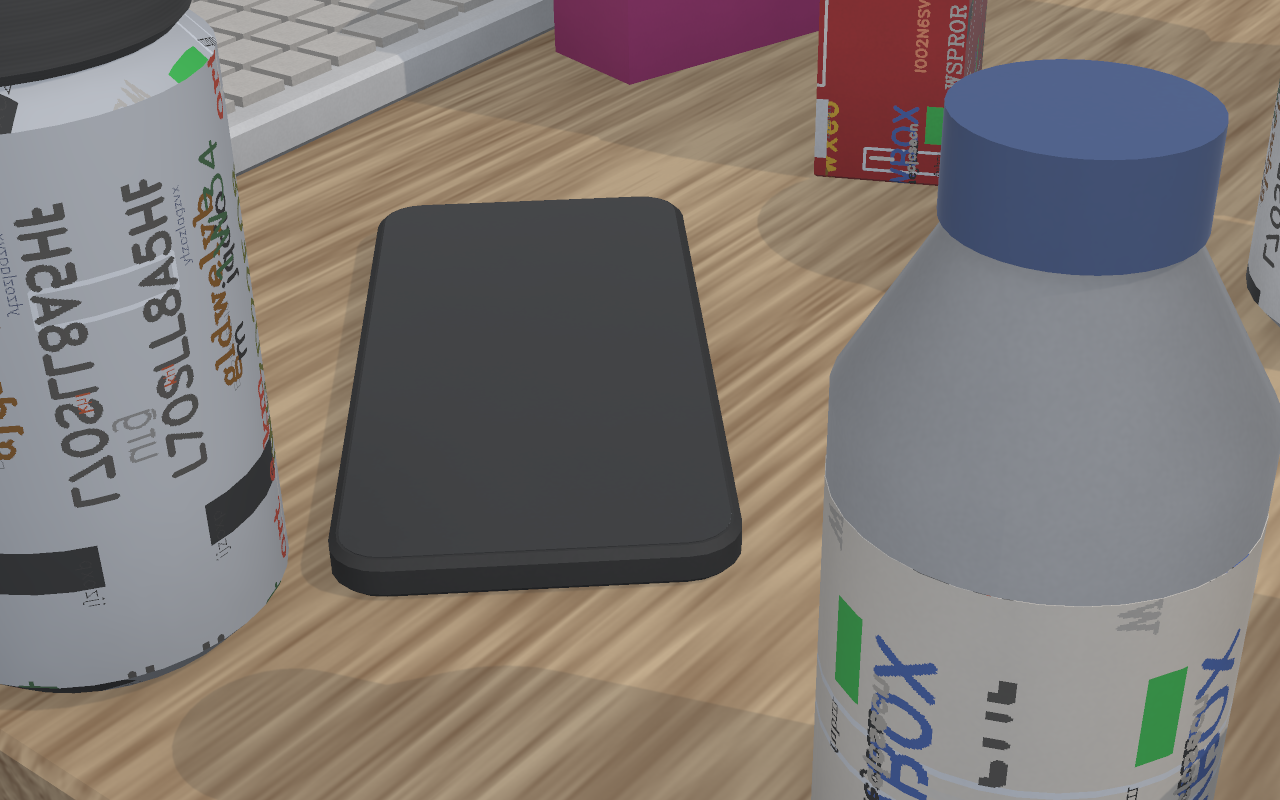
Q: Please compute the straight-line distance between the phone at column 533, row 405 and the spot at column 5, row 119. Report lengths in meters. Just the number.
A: 0.138
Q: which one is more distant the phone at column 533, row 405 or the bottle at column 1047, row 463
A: phone
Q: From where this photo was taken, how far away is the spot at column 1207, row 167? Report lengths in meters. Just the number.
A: 0.185
